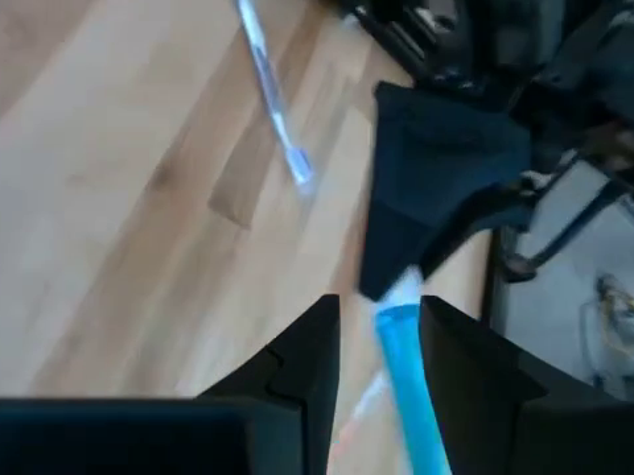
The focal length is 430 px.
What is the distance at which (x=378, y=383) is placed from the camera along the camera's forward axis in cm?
40.3

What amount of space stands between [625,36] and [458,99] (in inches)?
2.69

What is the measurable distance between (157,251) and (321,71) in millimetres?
248

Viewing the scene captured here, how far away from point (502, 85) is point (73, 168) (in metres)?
0.261

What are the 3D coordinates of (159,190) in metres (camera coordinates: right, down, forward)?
(-0.113, -0.034, 0.313)

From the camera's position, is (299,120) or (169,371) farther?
(299,120)

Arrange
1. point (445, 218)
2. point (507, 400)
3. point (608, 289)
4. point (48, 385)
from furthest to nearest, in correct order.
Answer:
point (608, 289)
point (48, 385)
point (445, 218)
point (507, 400)

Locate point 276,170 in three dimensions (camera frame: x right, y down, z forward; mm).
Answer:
(-35, -58, 378)

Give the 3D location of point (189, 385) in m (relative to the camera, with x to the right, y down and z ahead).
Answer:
(-0.088, 0.103, 0.301)

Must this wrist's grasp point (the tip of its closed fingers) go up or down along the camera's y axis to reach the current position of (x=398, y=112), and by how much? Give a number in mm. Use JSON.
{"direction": "up", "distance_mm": 65}

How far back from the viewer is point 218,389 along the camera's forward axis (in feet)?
0.210

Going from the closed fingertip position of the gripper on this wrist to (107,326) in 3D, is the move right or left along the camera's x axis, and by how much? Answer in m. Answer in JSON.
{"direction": "left", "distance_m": 0.149}

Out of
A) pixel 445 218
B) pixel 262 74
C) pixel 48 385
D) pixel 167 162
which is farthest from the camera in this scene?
pixel 262 74

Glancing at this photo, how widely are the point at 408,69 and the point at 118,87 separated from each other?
343 millimetres

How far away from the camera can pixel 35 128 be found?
27.3cm

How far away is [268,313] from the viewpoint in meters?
0.348

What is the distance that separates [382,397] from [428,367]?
337 mm

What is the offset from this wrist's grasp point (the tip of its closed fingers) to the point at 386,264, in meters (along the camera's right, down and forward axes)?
(0.010, -0.009, 0.053)

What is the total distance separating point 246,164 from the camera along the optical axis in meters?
0.361

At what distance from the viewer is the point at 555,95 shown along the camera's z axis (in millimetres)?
151

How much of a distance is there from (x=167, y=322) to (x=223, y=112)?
0.569 feet

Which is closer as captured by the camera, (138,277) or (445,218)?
(445,218)

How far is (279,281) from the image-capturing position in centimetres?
35.9

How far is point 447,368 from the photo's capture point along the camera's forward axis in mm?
84

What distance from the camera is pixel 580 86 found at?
0.148 meters

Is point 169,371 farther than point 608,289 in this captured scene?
No

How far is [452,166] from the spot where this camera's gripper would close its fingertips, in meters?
0.069
